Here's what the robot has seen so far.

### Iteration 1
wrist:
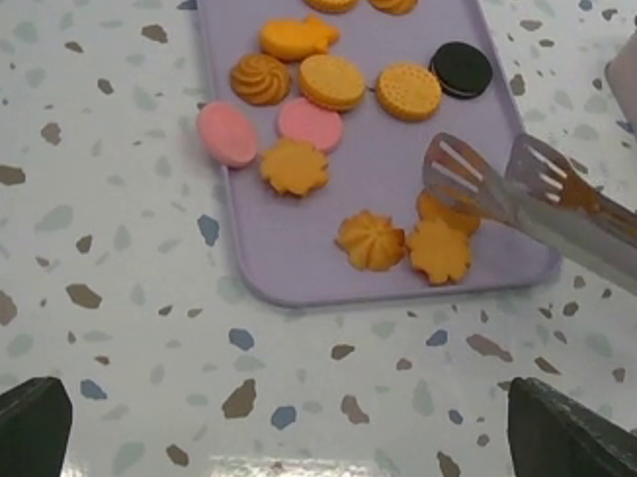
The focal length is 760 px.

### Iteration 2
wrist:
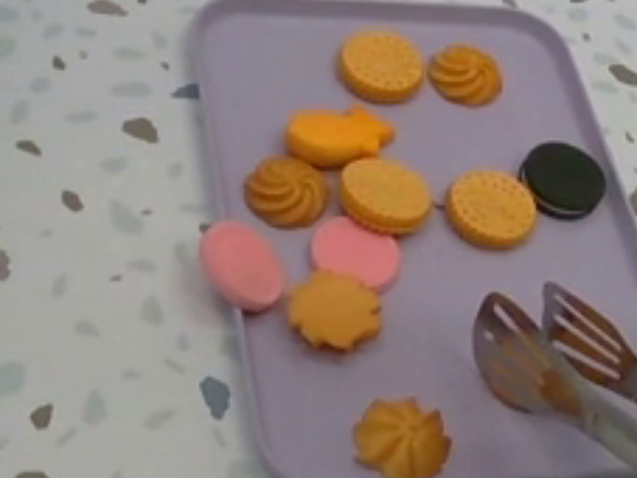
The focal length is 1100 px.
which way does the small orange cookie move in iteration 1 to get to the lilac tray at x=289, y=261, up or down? down
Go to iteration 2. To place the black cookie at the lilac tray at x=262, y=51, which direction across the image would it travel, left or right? left
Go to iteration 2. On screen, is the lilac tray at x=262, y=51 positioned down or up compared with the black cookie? up
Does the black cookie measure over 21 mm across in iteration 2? yes
